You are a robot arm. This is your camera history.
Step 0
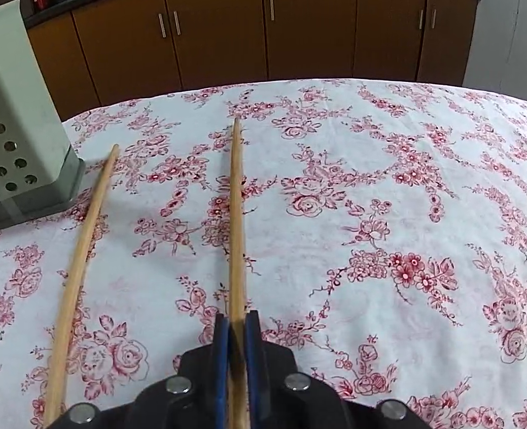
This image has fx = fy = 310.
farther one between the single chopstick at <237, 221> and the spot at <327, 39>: spot at <327, 39>
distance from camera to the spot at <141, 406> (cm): 6
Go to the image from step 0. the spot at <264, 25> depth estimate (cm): 114
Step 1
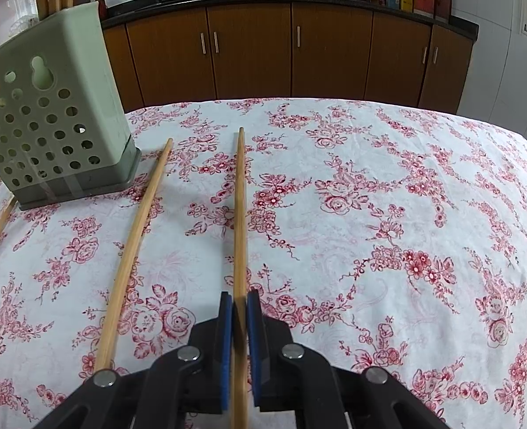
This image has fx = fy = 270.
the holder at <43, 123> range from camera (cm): 13
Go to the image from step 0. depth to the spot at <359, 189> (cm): 19
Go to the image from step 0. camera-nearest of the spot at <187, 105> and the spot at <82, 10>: spot at <187, 105>
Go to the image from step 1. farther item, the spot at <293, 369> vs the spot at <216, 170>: spot at <216, 170>
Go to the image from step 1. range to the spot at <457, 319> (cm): 12
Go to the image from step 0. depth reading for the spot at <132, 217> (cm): 18
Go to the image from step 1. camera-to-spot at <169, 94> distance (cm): 122
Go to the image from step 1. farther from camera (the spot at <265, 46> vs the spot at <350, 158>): spot at <265, 46>
